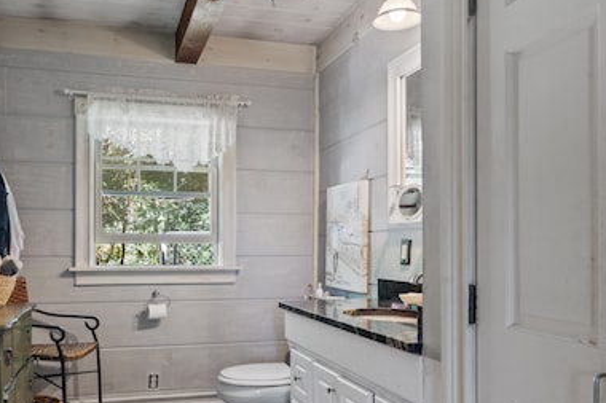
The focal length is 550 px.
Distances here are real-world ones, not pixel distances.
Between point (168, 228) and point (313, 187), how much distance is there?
3.37ft

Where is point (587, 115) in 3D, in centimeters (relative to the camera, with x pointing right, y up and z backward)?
(55, 16, -114)

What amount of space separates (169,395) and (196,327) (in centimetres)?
47

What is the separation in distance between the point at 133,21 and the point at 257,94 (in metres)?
0.91

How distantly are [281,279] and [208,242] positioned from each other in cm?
56

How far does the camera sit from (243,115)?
3688mm

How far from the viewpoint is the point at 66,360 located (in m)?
2.80

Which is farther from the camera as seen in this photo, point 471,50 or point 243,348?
point 243,348

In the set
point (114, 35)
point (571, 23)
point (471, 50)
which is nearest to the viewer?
point (571, 23)

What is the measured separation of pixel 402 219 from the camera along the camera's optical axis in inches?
109

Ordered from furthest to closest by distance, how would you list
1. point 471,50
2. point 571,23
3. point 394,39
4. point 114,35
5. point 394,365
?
point 114,35
point 394,39
point 394,365
point 471,50
point 571,23

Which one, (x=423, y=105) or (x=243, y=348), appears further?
(x=243, y=348)

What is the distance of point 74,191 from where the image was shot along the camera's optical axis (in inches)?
129

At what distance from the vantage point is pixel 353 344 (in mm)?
1999

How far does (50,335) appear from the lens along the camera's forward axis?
3.10 metres

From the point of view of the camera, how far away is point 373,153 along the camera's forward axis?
10.2 ft

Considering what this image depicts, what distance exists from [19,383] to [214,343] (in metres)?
1.48

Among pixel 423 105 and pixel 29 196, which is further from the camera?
pixel 29 196

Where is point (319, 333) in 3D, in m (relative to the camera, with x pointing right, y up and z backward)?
(0.07, -0.56, -2.30)

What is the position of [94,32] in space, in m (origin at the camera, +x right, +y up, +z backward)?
(-1.30, 1.05, -3.38)

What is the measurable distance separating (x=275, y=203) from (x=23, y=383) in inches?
77.4

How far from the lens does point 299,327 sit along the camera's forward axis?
2542mm

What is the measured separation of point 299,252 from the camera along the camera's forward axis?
3.76 m
